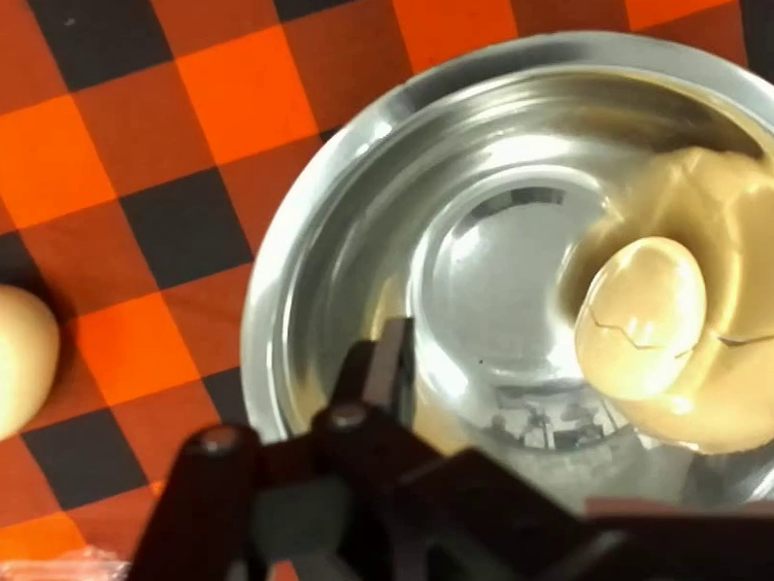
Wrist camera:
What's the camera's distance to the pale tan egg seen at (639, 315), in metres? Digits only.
0.272
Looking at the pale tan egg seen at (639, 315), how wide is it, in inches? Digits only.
1.9
